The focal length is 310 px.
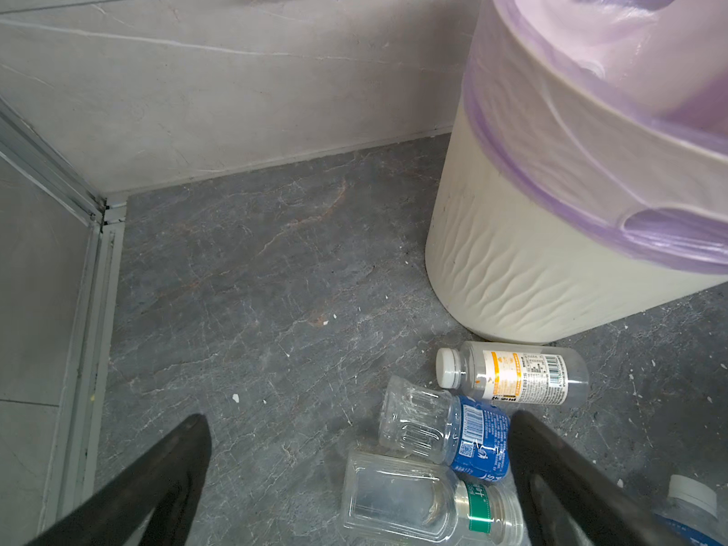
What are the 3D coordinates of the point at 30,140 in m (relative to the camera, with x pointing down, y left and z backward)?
(-0.163, 0.440, -0.389)

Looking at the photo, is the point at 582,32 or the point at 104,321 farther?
the point at 104,321

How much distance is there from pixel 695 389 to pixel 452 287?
1.028 ft

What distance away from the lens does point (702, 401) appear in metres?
0.368

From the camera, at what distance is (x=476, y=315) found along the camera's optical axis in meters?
0.350

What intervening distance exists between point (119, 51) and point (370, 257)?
383 millimetres

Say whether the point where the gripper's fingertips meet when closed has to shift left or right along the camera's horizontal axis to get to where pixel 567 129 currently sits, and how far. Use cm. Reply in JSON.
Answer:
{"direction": "right", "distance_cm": 9.9}

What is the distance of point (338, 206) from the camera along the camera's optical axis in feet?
1.555

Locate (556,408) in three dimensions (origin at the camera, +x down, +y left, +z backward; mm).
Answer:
(145, -222, -362)

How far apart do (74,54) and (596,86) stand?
50.9 cm

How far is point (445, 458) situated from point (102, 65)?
560 millimetres

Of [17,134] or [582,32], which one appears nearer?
[582,32]

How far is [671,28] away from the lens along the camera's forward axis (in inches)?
10.37

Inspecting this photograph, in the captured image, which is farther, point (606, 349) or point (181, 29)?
point (606, 349)

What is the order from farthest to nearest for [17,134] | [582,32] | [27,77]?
[17,134]
[27,77]
[582,32]

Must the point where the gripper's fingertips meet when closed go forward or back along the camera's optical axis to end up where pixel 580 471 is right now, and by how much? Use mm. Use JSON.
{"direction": "back", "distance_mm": 26}

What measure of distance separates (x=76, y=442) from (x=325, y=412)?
28.8 centimetres

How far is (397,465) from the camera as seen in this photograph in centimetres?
29.0

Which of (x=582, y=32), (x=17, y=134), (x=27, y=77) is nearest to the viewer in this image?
(x=582, y=32)

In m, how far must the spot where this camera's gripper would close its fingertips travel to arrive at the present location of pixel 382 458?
0.229

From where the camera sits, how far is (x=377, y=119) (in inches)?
20.21

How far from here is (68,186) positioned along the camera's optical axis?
44.9 cm

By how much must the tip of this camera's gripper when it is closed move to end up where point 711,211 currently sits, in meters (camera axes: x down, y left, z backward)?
(-0.072, -0.155, -0.039)

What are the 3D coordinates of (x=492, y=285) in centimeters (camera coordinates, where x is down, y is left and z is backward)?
(1.0, -11.9, -28.5)

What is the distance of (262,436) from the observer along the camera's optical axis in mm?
345

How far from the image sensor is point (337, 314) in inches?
15.86

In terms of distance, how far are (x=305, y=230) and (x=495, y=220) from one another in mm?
296
